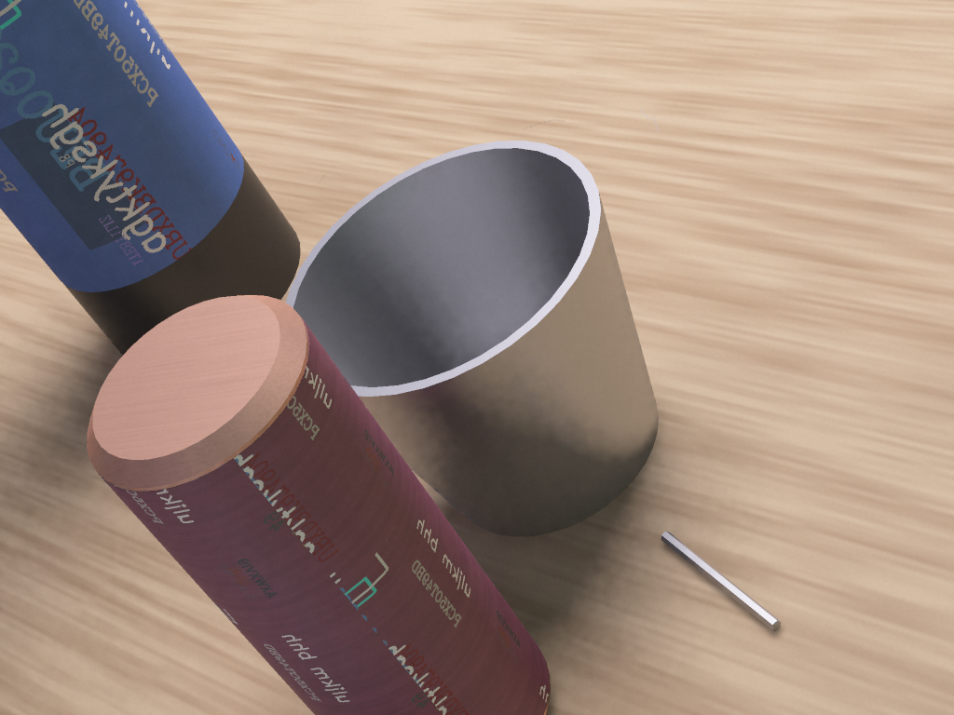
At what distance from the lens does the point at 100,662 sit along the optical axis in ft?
1.725

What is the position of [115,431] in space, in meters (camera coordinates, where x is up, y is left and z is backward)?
(-0.015, 0.074, -0.365)

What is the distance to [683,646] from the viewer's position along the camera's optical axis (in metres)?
0.436

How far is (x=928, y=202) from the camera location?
50.5cm

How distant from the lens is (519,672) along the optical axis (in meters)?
0.425

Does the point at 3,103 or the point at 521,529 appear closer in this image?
the point at 521,529

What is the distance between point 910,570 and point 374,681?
0.428ft

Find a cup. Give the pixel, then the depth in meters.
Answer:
(463, 295), 0.509 meters

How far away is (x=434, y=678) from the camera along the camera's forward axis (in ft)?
1.321

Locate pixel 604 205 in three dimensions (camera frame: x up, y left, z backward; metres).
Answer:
(0.049, -0.041, -0.570)

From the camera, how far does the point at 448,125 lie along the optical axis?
642mm

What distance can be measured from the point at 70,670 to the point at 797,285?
0.243 metres

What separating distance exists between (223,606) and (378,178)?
27.9 centimetres

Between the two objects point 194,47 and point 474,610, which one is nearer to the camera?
point 474,610

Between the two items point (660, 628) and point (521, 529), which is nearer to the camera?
point (660, 628)

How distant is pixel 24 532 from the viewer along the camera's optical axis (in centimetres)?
58.6

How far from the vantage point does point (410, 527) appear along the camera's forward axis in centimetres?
38.8

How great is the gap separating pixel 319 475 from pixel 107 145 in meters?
0.226
